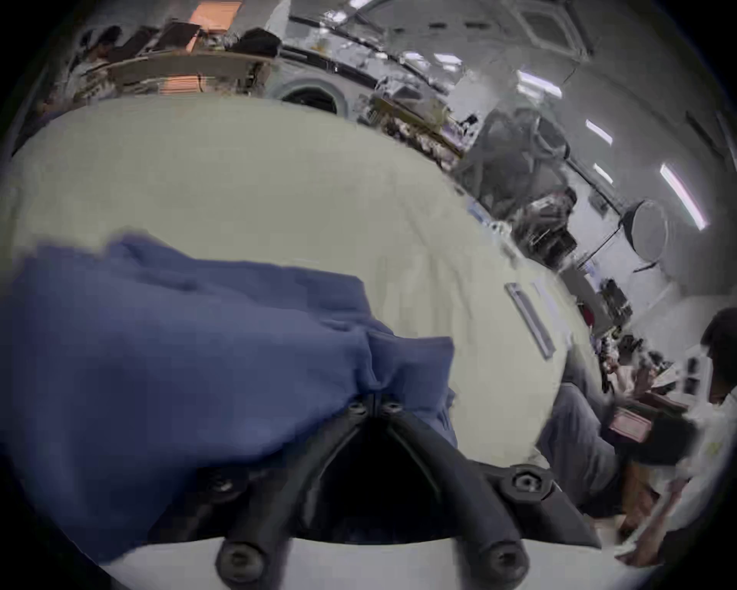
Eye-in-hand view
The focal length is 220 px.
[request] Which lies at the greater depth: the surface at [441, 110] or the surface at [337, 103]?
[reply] the surface at [441, 110]
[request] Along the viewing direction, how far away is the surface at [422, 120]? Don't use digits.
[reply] one hundred nine centimetres
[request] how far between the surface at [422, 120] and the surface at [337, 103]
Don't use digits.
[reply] fifty-five centimetres
